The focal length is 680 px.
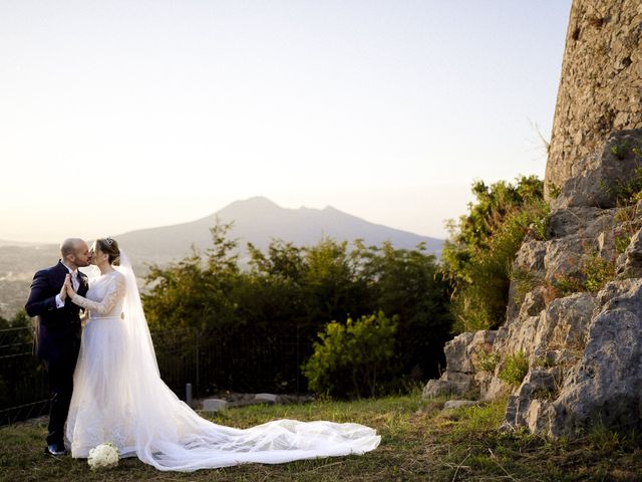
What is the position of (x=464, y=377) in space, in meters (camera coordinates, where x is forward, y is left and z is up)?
(11.08, -2.33, -2.20)

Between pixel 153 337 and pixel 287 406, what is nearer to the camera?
pixel 287 406

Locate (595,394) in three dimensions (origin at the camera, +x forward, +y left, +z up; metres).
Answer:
(6.48, -2.60, -1.45)

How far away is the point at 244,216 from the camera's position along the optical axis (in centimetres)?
5184

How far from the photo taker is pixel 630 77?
1119cm

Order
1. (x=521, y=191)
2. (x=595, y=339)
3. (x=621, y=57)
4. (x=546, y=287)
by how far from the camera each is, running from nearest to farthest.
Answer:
(x=595, y=339) → (x=546, y=287) → (x=621, y=57) → (x=521, y=191)

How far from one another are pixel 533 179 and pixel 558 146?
1.62m

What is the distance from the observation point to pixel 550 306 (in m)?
8.20

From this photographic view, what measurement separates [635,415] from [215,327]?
10917 millimetres

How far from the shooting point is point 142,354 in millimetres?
8086

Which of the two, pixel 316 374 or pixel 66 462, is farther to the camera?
pixel 316 374

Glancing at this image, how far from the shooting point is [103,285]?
25.6 feet

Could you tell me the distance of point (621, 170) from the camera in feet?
33.9

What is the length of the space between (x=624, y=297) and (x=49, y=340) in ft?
20.3

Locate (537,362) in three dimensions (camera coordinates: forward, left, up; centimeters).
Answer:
(755, -239, -133)

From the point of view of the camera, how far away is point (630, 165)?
10.3 m

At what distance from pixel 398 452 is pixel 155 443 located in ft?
8.91

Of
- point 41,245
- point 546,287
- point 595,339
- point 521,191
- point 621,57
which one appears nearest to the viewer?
point 595,339

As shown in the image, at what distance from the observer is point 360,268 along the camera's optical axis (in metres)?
16.8

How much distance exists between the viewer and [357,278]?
54.7ft

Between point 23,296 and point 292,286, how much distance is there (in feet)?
19.7

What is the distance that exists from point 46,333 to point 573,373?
5675mm

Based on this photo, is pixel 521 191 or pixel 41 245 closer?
pixel 521 191
